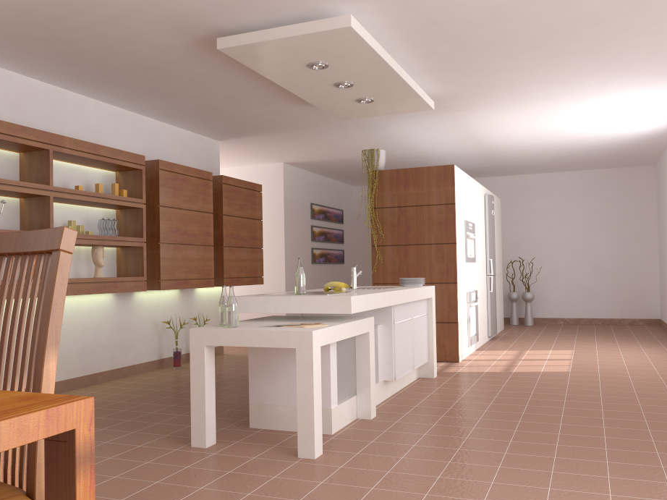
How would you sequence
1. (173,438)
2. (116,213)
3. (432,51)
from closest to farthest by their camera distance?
(173,438) < (432,51) < (116,213)

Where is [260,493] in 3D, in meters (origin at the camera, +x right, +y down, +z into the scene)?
(-0.31, 1.04, 2.74)

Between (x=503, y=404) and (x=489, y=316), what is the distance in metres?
3.98

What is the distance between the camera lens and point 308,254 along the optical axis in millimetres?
9875

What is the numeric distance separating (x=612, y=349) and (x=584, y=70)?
348 centimetres

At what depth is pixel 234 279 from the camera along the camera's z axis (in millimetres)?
7049

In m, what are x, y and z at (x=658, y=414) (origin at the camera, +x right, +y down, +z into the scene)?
(2.05, 1.04, 4.05)

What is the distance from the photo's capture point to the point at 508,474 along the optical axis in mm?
2939

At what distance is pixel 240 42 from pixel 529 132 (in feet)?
14.7

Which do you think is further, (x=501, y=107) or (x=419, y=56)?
(x=501, y=107)

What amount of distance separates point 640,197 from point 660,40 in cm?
627

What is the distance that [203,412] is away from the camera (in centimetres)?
347

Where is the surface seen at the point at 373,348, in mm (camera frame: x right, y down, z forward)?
(260, 637, 4150)

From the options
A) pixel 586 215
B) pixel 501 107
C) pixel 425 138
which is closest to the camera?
pixel 501 107

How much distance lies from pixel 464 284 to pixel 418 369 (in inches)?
62.6

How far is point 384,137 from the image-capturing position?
752 centimetres

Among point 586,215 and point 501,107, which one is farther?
point 586,215

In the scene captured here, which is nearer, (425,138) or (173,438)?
(173,438)

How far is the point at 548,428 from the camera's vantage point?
3753 millimetres

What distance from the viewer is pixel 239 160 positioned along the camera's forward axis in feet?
29.3

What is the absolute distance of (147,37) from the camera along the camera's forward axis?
4.21 m

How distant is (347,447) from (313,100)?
299 cm

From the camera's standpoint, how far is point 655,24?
417 centimetres
